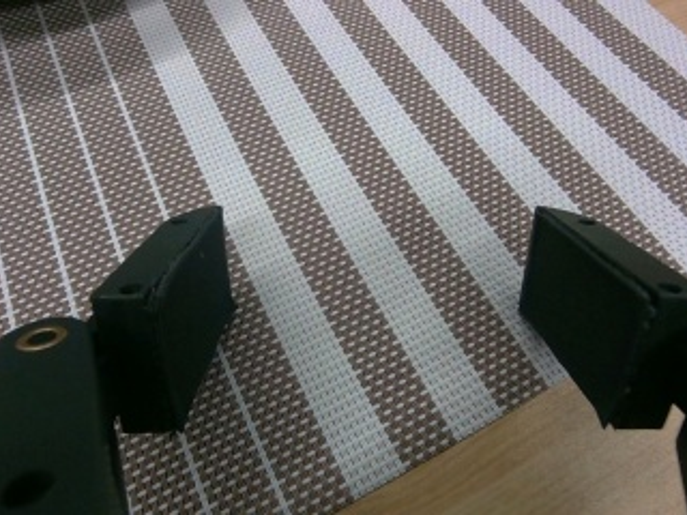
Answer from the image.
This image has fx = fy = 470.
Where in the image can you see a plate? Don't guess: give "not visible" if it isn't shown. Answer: not visible
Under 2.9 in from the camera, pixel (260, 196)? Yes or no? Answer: no
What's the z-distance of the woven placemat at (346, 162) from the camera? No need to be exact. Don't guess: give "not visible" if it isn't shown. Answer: 5 in
